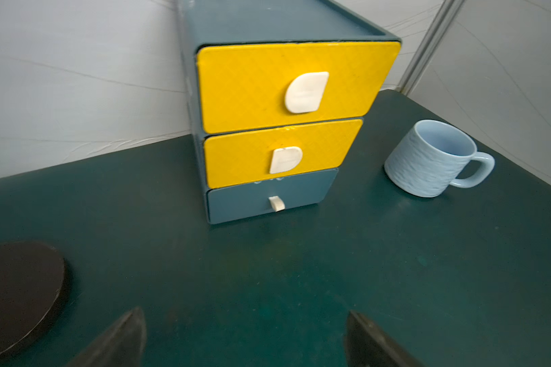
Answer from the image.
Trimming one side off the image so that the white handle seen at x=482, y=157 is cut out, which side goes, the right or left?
right
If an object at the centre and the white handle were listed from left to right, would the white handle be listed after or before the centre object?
after
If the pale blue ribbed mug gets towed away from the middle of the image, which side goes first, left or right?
right
